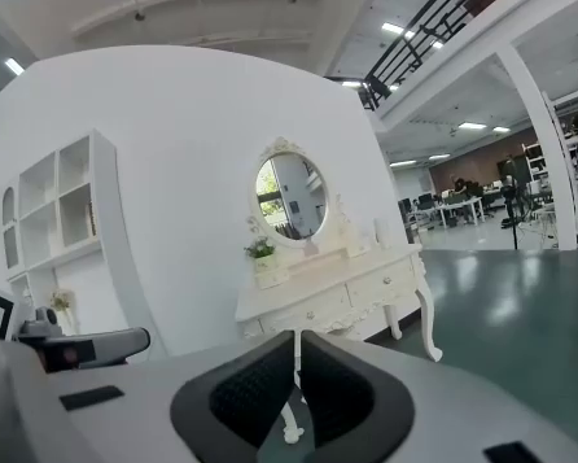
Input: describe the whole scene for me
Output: a tilted wide-angle view shows a white vanity with an oval mirror against a white wall, with white cubby shelves to the left. on the right, a dark green floor leads to an open work area with desks and equipment under ceiling lights. black gripper fingers stick up at the bottom of the frame.
Input: Report the depth value at the spot at pixel (175,327). [centimetres] Round it. Use a full sentence.
Output: The spot at pixel (175,327) sits 100 centimetres from the camera.
Input: So how far is the table located at (338,289) from the spot at pixel (175,327) in centimetres? Round it. Use a full sentence.
Output: The distance of the table located at (338,289) from the spot at pixel (175,327) is about 96 centimetres.
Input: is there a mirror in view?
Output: yes, an oval one
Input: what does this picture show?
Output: a gripper's view of an ornate white dressing table in a big indoor space with a work area off to the side.
Input: Would you say the table located at (338,289) or the spot at pixel (246,354) is farther from the camera? Use a full sentence.
Output: In terms of distance to the camera, between the table located at (338,289) and the spot at pixel (246,354) the larger belongs to the table located at (338,289).
Input: Please determine how far apart the spot at pixel (246,354) and the spot at pixel (262,202) are. [centimetres] Round it. Use a full sentence.
Output: The spot at pixel (246,354) and the spot at pixel (262,202) sit about 113 centimetres from each other.
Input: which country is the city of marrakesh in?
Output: morocco
